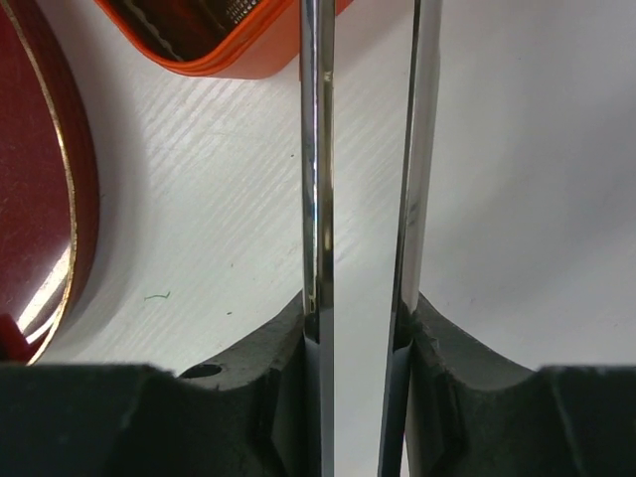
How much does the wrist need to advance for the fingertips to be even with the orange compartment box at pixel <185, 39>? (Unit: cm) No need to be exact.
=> 7
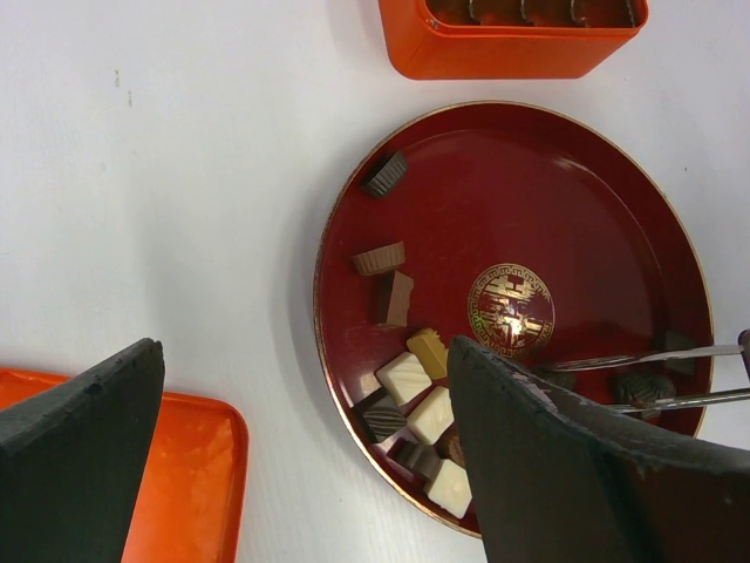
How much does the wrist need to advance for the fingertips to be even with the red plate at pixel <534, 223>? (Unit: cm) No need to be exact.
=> 19
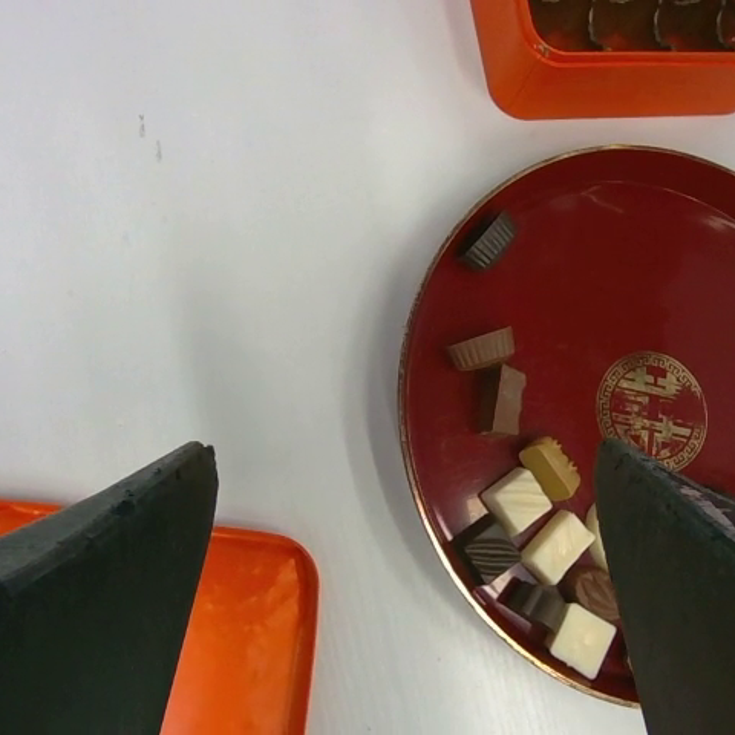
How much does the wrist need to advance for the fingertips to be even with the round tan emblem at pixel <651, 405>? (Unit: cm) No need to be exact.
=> 14
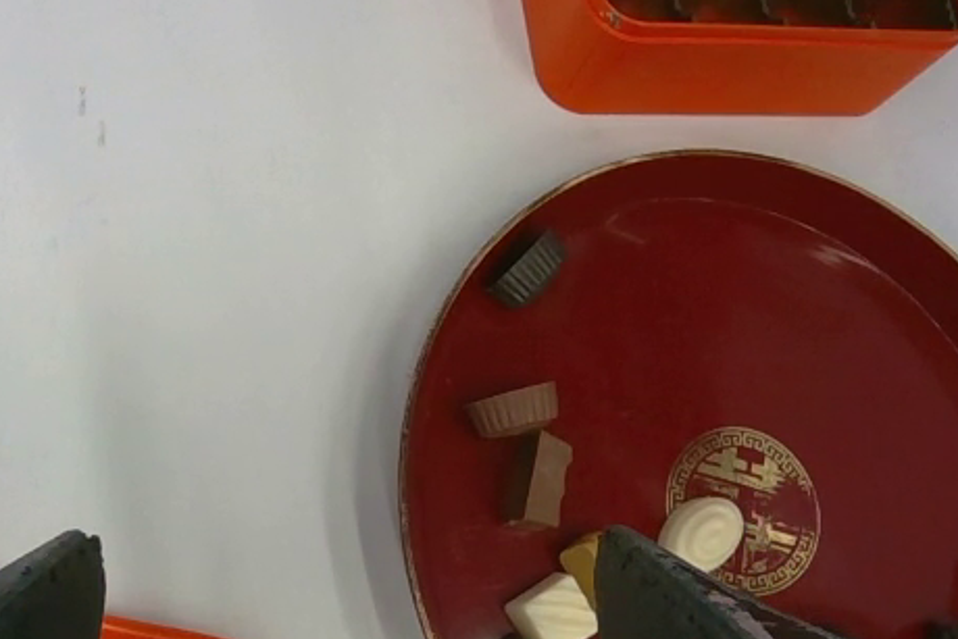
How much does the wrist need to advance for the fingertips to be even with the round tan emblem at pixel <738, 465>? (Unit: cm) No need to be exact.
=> 14
